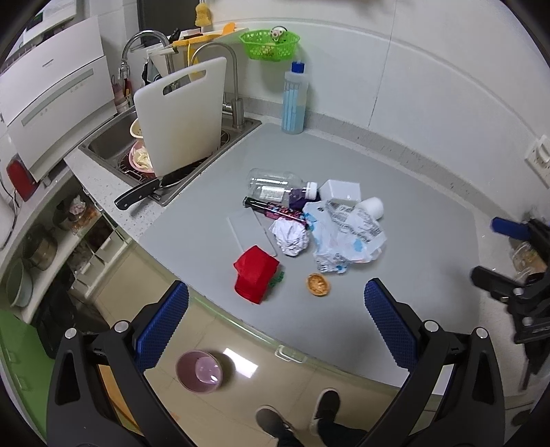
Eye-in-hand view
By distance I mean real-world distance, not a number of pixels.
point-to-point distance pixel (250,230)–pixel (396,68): 0.51 m
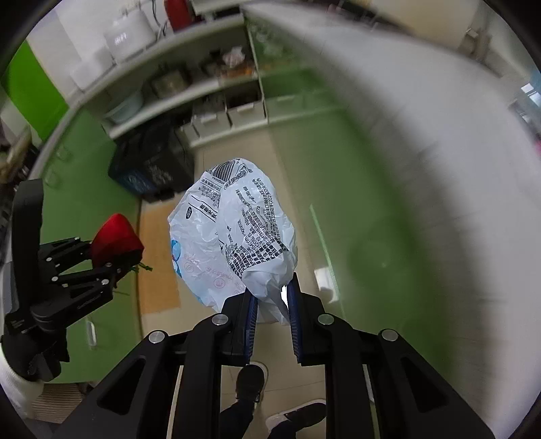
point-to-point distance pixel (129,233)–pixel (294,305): 0.19 m
